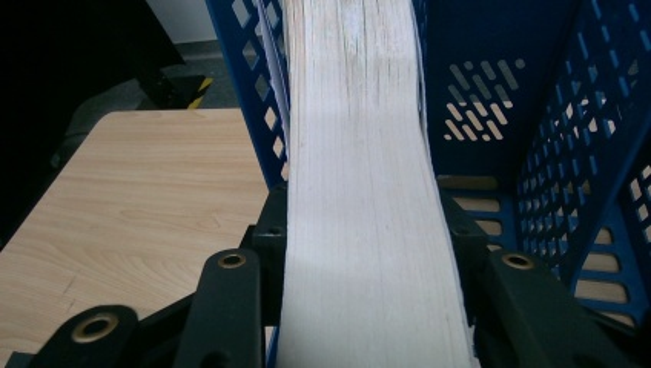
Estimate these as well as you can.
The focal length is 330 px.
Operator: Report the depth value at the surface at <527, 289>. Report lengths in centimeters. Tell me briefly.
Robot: Around 6.2 centimeters.
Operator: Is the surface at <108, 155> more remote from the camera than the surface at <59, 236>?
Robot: Yes.
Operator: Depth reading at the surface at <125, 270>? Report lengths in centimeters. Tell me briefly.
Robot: 37.7 centimeters, roughly.
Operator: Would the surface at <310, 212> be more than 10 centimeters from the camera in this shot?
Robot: No.
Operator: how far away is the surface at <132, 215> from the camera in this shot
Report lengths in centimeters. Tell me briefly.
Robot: The camera is 42.2 centimeters from the surface at <132, 215>.
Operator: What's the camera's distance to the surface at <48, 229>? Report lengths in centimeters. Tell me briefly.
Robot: 44.5 centimeters or so.
